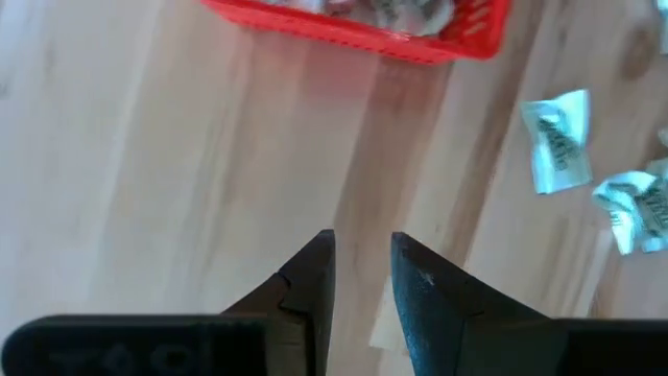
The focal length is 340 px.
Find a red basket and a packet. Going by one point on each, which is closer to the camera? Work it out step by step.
Red basket: pixel (470, 40), depth ≈ 16.7 cm
Packet: pixel (555, 118), depth ≈ 20.7 cm
Compare the depths: 16.7 < 20.7
Answer: red basket
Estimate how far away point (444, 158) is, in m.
0.212
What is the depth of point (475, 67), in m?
0.209
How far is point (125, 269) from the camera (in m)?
0.210
